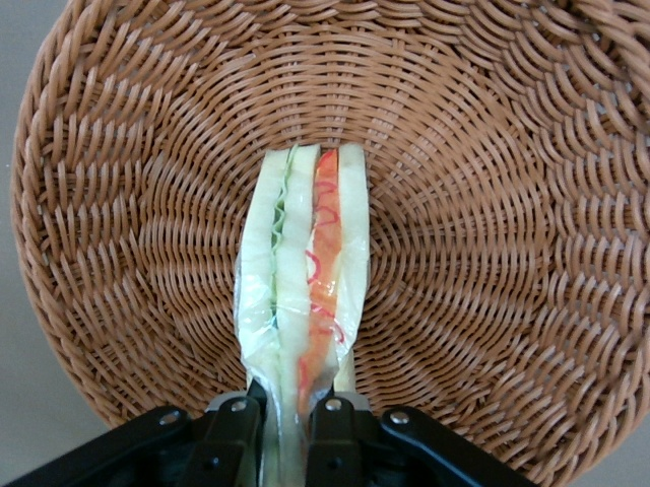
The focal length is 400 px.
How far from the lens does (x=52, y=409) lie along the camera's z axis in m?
0.285

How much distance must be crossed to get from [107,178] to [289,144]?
0.095 metres

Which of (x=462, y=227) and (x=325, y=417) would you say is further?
(x=462, y=227)

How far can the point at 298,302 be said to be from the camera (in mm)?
142

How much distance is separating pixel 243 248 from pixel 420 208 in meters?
0.091

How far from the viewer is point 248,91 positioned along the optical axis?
192mm

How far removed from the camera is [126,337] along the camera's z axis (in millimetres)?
220

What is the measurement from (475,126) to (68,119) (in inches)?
7.23

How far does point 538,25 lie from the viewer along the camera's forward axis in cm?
14.5

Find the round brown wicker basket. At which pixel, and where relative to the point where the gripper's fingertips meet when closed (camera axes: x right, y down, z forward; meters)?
(457, 254), offset (0.078, -0.050, 0.035)

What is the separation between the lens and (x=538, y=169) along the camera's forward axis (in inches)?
7.26

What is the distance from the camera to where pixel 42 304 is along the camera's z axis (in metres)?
0.194

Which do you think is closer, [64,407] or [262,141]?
[262,141]

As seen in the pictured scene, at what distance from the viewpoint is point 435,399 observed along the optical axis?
0.223 metres

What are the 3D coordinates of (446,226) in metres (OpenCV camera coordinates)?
(0.059, -0.011, 0.194)

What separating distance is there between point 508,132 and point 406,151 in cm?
4.6

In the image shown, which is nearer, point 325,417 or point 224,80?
point 325,417

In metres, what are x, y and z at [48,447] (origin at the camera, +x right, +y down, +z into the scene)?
(-0.211, 0.150, 0.296)
